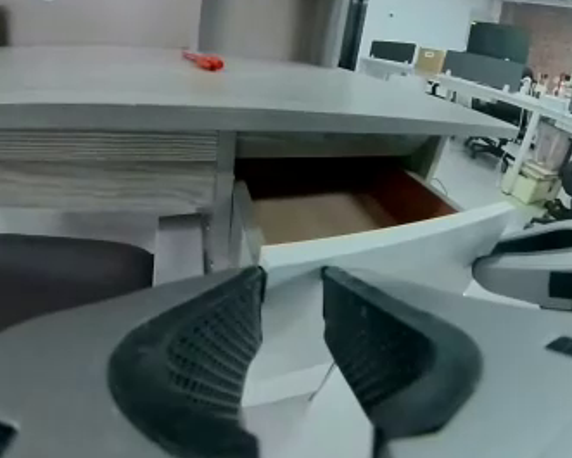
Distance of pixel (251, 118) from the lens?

I'd estimate 4.2 in.

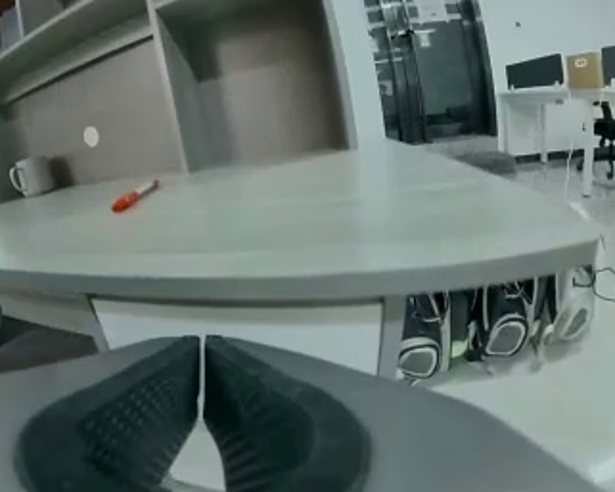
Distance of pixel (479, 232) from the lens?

I'd estimate 5.0 in.

